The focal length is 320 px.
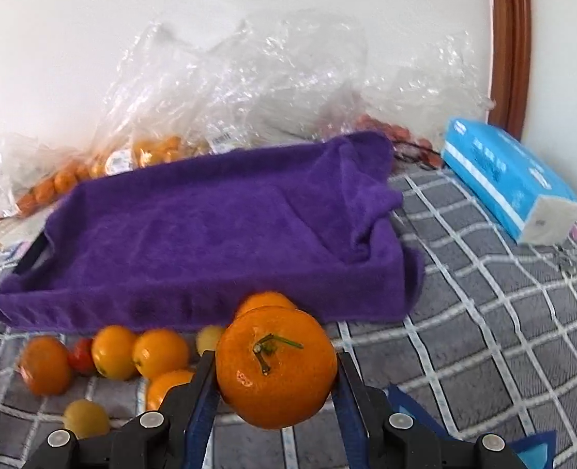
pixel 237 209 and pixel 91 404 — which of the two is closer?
pixel 91 404

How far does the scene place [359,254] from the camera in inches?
8.84

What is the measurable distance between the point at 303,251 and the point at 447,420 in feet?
0.510

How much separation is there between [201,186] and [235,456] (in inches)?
11.11

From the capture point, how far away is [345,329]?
0.185 metres

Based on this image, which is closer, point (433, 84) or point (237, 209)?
point (237, 209)

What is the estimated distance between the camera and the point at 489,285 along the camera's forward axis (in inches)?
7.58

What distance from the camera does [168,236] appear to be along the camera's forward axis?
276 millimetres

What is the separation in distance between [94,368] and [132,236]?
0.151 meters

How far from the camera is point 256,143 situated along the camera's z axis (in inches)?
14.80

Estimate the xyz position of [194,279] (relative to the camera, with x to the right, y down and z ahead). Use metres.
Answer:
(-0.056, 0.026, 0.182)

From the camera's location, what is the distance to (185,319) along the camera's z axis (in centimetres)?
18.5

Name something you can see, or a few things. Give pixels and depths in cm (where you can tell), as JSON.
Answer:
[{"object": "mandarin", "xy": [277, 372], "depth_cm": 8.9}, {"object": "larger orange", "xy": [266, 302]}, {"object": "small red fruit", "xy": [83, 355], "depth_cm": 16.0}, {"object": "purple towel", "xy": [219, 232], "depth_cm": 27.3}]

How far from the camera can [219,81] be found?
0.381 meters

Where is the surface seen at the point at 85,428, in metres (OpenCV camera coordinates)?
(-0.110, 0.100, 0.121)

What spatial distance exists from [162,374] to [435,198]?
0.275 metres

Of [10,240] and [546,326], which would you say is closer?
[546,326]

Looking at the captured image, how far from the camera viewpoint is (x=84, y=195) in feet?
1.086
